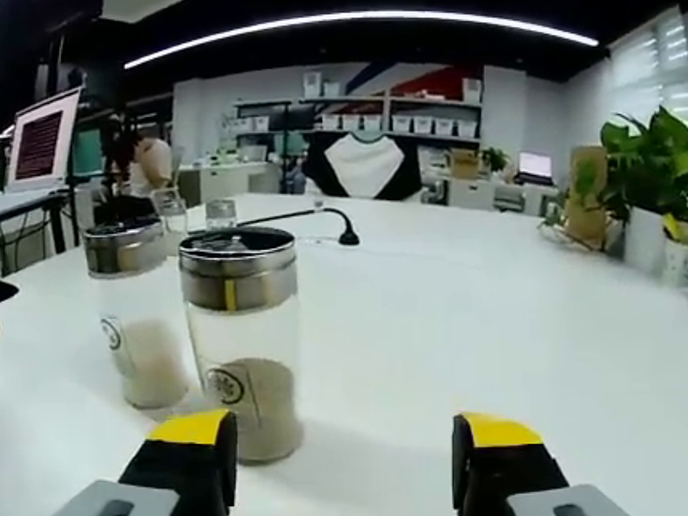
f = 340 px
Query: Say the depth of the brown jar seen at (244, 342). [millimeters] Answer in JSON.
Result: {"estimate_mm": 133}
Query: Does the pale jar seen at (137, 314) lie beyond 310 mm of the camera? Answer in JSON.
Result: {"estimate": false}
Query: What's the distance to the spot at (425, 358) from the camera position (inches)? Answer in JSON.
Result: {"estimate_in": 11}
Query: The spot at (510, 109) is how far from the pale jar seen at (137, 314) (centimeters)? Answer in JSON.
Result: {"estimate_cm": 528}
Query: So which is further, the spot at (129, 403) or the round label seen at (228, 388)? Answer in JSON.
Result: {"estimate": "spot at (129, 403)"}
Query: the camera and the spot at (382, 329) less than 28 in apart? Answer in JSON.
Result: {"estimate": true}
